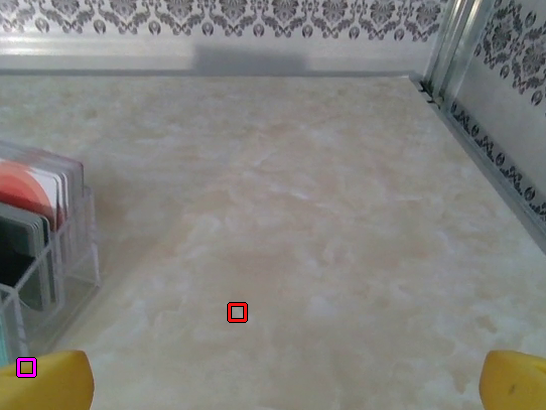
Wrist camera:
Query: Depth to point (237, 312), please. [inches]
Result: 9.7
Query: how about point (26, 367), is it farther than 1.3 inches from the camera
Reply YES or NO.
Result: YES
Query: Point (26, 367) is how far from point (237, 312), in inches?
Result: 6.7
